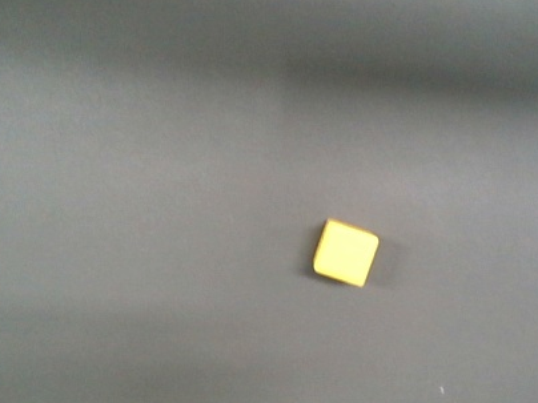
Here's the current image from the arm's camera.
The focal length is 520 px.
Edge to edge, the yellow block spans 0.055 metres.
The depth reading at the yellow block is 0.493 metres.
